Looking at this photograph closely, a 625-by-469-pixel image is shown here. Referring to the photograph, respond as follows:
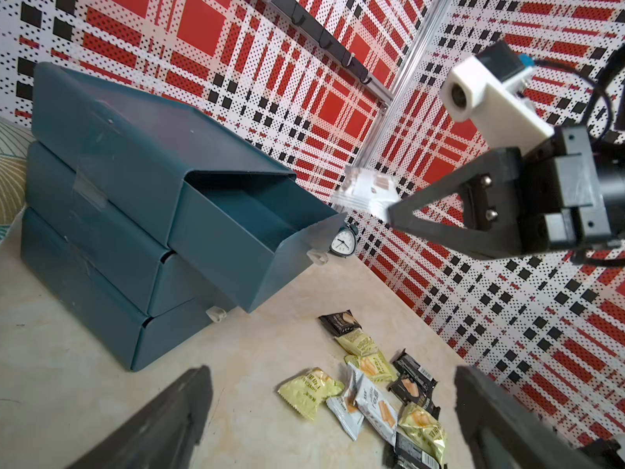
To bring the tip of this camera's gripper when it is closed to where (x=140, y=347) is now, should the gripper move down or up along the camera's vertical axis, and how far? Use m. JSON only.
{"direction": "down", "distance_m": 0.056}

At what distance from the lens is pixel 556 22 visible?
0.567m

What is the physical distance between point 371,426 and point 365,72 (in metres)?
0.741

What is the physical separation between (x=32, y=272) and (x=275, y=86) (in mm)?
539

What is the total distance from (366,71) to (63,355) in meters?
0.781

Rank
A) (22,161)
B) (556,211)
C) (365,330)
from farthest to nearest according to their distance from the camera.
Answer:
(365,330) → (22,161) → (556,211)

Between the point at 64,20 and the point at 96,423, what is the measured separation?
0.510 metres

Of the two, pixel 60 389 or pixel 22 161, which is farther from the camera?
pixel 22 161

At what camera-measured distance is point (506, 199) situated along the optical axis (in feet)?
0.525

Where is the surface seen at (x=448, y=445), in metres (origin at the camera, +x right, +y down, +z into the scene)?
(0.209, 0.303, 0.393)

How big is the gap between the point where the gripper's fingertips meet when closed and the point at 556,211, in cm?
15.0

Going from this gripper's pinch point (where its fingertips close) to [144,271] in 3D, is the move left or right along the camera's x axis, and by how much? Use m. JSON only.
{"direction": "left", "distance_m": 0.157}

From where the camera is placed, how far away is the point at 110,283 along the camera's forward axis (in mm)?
279

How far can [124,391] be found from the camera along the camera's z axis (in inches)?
11.09

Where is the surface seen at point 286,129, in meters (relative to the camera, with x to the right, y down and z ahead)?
(-0.068, -0.268, 0.719)

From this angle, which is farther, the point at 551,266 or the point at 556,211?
the point at 551,266

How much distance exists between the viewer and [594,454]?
0.292 m

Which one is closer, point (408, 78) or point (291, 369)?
point (291, 369)

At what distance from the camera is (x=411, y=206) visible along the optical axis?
18.4 cm

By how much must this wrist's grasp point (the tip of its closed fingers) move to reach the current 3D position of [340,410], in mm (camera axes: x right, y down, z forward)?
(31, 168, 253)

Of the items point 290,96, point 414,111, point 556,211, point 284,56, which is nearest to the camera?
point 556,211

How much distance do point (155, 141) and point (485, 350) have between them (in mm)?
787

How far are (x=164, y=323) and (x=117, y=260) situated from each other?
0.245 feet

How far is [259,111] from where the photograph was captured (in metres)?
0.652

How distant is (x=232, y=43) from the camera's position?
1.771 ft

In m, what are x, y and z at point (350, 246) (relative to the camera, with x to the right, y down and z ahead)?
(0.116, 0.032, 0.781)

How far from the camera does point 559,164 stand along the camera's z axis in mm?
135
